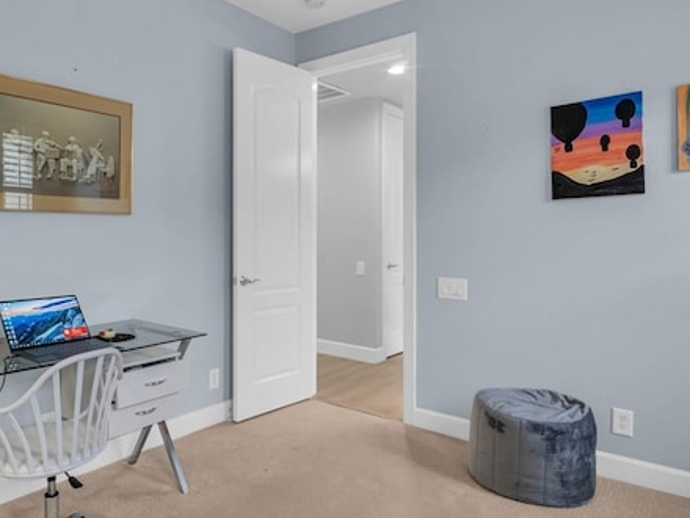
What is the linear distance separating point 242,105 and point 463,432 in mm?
2403

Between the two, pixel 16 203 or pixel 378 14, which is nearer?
pixel 16 203

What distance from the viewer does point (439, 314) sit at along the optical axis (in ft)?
11.0

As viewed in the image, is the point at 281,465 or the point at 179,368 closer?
the point at 179,368

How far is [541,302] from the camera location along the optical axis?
302cm

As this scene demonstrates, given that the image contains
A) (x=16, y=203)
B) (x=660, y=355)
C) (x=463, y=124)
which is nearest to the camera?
(x=16, y=203)

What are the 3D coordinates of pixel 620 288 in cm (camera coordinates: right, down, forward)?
(135, 14, 279)

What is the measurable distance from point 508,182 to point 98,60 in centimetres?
233

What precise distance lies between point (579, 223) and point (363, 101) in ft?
9.48

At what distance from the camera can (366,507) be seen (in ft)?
7.99

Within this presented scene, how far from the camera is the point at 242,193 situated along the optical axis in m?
3.29

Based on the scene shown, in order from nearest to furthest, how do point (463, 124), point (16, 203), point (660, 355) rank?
point (16, 203), point (660, 355), point (463, 124)

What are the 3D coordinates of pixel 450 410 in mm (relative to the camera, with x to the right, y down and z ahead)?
(628, 912, 3338)

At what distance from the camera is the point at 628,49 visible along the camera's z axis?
271 cm

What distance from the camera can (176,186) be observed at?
9.96ft

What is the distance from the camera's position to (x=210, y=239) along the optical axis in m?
3.28

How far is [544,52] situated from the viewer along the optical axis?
2940 millimetres

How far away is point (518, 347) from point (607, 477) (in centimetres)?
73

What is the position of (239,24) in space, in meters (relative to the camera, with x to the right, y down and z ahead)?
(-0.71, -1.57, 3.40)

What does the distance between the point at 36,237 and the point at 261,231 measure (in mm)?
1392

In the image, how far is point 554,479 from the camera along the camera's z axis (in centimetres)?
251

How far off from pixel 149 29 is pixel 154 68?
219 mm
